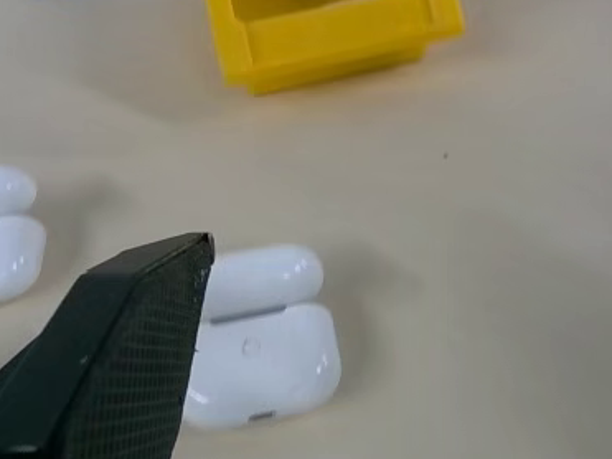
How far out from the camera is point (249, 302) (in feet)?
0.75

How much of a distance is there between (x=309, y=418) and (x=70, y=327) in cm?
15.1

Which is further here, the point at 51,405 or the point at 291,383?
the point at 291,383

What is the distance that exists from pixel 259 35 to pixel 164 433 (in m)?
0.27

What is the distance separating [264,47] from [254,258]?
132 millimetres

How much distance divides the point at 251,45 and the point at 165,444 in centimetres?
26.4

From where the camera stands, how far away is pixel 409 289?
0.788ft

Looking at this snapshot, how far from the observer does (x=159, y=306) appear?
0.266ft

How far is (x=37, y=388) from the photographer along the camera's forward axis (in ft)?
0.21

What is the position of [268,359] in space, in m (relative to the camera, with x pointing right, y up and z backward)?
(-0.012, -0.042, -0.212)

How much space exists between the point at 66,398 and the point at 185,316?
3.1cm

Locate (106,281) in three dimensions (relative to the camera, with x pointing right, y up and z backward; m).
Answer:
(-0.023, -0.006, -0.078)

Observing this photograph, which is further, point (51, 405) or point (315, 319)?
point (315, 319)

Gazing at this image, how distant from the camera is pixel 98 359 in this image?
0.218ft

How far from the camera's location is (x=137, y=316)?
0.244ft

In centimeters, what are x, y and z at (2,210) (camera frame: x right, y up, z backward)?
(-12.1, 0.8, -27.6)

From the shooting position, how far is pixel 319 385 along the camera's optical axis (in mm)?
210

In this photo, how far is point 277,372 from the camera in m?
0.21

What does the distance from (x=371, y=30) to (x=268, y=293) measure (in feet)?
0.52

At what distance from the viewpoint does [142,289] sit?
0.252ft
